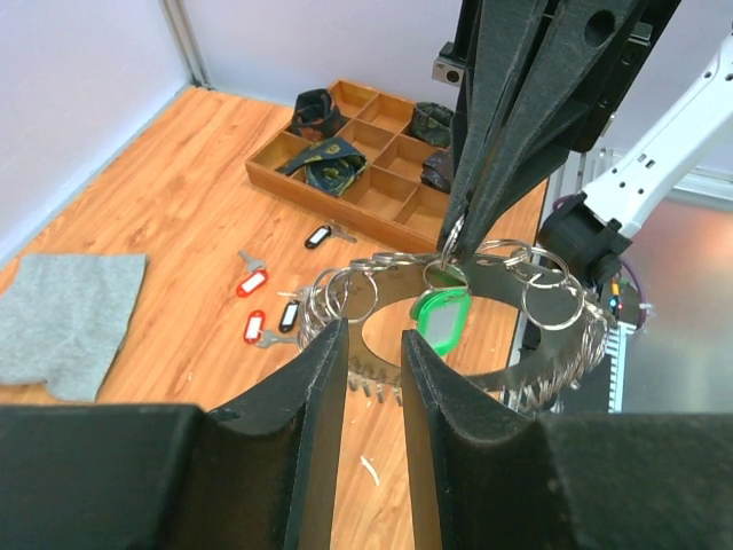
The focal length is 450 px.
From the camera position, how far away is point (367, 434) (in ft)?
1.614

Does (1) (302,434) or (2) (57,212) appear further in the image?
(2) (57,212)

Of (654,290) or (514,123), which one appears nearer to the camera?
(514,123)

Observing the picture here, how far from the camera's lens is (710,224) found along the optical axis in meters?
0.657

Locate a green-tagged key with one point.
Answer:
(441, 321)

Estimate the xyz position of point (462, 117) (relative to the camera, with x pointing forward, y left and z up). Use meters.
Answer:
(0.191, -0.038, 0.069)

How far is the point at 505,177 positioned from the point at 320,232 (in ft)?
1.713

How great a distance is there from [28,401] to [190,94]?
2.032 feet

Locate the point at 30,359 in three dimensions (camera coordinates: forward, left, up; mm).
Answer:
(519, 404, -94)

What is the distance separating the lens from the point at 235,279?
2.024 ft

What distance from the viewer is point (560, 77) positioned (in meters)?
0.136

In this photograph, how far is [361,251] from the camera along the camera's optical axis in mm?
639

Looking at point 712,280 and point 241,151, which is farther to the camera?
point 241,151

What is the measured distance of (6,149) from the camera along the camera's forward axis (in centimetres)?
62.3

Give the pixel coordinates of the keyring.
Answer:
(497, 376)

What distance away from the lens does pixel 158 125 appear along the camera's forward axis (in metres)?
0.819

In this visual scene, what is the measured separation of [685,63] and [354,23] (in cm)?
49.4

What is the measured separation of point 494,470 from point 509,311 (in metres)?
0.558

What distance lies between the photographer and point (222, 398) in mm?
520
